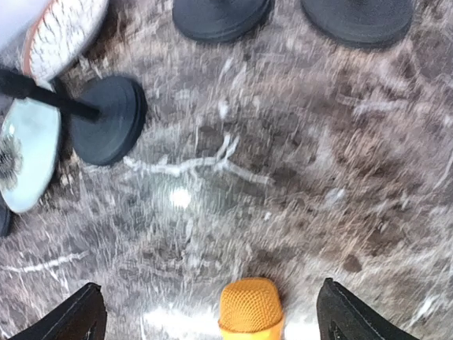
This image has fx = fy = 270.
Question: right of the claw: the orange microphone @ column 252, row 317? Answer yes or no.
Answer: yes

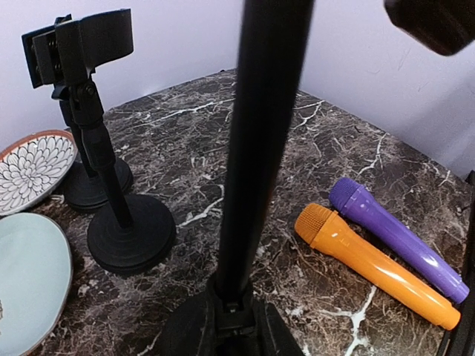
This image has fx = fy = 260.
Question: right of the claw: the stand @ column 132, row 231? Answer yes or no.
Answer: no

